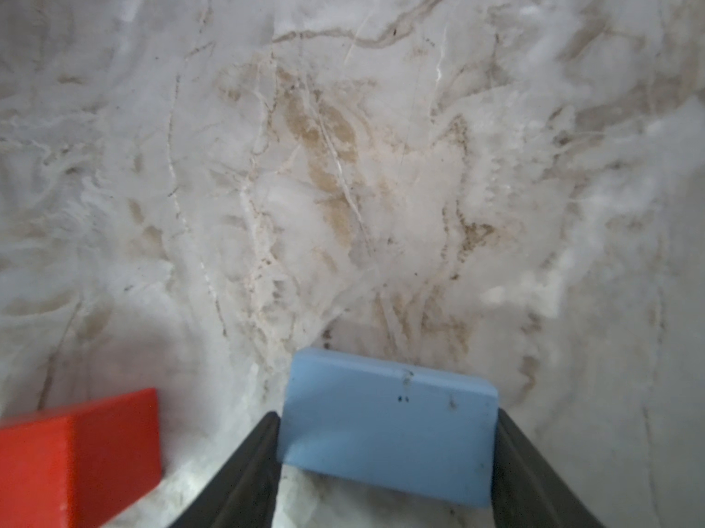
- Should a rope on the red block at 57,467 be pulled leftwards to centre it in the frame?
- No
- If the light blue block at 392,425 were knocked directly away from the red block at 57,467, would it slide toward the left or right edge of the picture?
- Right
